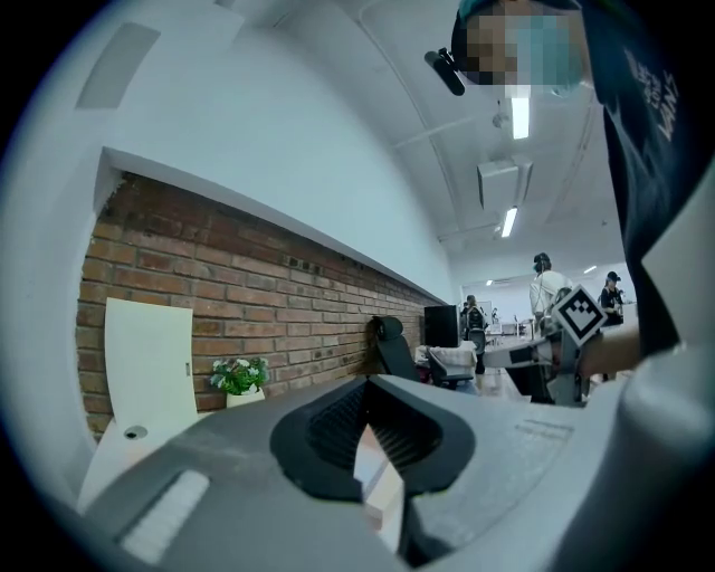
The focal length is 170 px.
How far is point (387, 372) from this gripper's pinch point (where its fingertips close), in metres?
0.829

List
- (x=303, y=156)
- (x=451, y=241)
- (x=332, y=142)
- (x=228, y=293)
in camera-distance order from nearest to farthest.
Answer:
(x=228, y=293) < (x=303, y=156) < (x=332, y=142) < (x=451, y=241)

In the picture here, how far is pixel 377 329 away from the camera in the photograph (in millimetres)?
1059

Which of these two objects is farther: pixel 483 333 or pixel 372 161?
pixel 483 333

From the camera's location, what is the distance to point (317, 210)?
65.4 centimetres

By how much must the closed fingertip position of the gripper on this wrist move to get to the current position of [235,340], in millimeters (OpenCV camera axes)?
(-430, 118, 361)

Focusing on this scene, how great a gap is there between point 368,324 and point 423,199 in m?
2.616

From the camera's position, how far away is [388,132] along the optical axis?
1.540 meters

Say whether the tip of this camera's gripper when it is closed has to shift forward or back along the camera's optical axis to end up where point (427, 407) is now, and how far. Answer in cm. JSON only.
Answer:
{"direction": "back", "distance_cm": 4.2}

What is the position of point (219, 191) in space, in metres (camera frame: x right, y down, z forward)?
(-0.424, -0.290, 0.371)

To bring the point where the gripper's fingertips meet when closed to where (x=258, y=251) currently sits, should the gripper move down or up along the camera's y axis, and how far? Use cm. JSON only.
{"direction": "up", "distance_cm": 19.5}

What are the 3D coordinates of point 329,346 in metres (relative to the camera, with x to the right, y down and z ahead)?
(-0.164, 0.289, 0.802)

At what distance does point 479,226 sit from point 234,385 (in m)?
4.430

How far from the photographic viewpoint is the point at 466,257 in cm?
404.6

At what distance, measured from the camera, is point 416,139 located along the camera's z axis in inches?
59.46

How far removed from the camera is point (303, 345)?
68.6cm

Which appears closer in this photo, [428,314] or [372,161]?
[372,161]

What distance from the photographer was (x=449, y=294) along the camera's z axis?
3530mm

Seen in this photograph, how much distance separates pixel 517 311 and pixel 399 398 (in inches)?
220.69

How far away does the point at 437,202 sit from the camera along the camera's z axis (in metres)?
2.708

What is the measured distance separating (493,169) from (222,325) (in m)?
2.983

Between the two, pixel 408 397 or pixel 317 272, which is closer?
pixel 408 397

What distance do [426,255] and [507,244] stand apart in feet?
10.651

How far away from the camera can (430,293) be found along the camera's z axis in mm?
2067

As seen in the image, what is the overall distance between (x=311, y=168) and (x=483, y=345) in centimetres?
306.1

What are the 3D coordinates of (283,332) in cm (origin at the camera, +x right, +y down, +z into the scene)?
(-31.3, 17.3, 62.2)

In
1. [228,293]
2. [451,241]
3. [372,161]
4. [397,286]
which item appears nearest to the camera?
[228,293]
